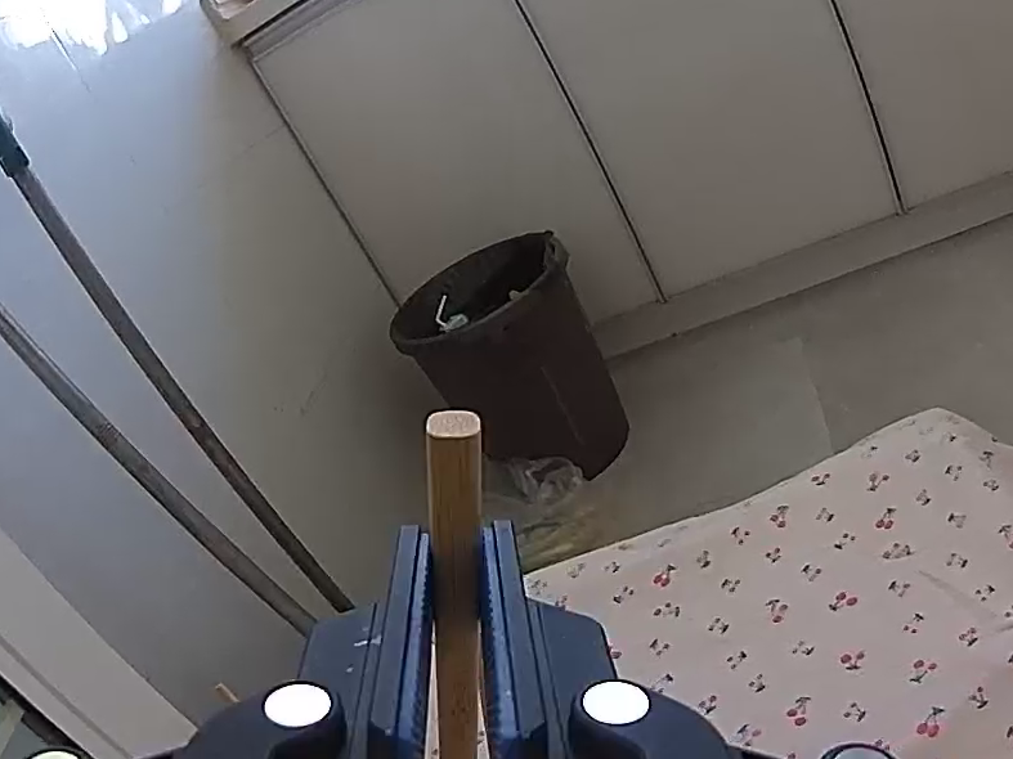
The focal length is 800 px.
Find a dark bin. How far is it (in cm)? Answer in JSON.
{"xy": [525, 362], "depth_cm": 99.2}
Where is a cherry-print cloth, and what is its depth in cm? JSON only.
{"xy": [955, 600], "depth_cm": 36.6}
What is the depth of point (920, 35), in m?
0.91
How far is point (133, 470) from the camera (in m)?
0.61
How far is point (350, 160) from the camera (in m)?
1.19
